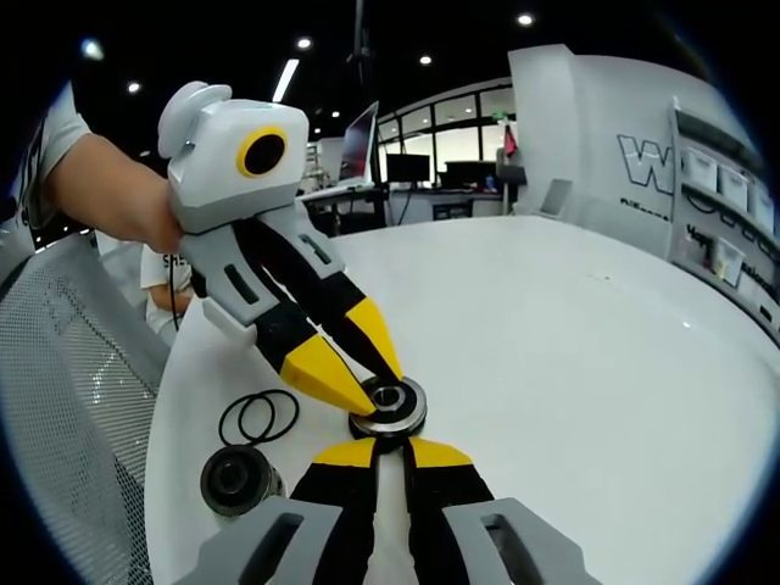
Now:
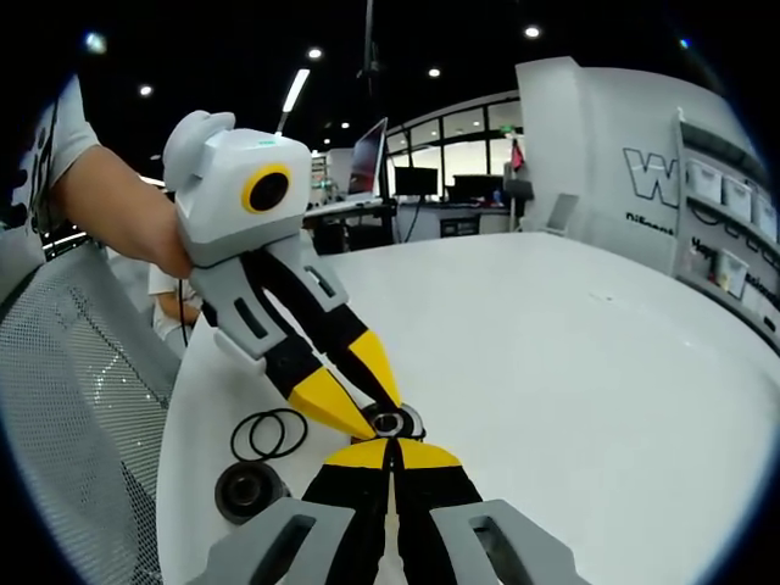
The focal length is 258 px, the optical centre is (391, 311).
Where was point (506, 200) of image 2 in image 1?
[499, 186]
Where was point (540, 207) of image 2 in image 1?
[533, 193]
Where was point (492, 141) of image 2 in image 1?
[485, 128]
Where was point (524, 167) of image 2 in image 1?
[517, 153]
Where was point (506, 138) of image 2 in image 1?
[498, 124]
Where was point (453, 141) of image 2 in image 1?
[445, 129]
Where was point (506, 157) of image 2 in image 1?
[499, 144]
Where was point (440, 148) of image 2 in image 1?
[432, 135]
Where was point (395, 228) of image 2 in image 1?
[387, 213]
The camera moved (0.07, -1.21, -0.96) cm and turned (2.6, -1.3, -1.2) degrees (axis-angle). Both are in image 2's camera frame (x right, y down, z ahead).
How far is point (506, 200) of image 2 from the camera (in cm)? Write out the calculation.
Same point in image 1: (499, 186)
Lens distortion: too large to triangulate
Depth by eye ≈ 209.9 cm
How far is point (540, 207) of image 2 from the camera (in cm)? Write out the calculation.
Same point in image 1: (533, 193)
Lens distortion: too large to triangulate
Depth by eye ≈ 187.4 cm
